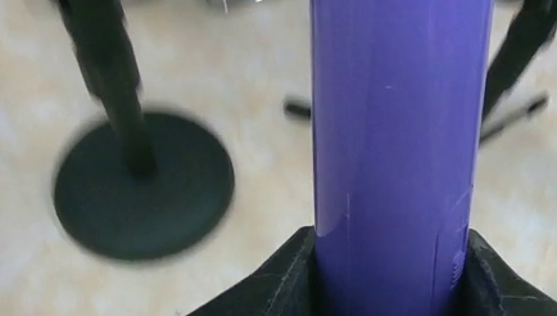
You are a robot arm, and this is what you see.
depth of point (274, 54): 0.448 m
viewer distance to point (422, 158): 0.096 m
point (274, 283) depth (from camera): 0.104 m
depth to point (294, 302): 0.098 m
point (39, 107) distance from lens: 0.416 m
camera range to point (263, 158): 0.402 m
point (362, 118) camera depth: 0.095 m
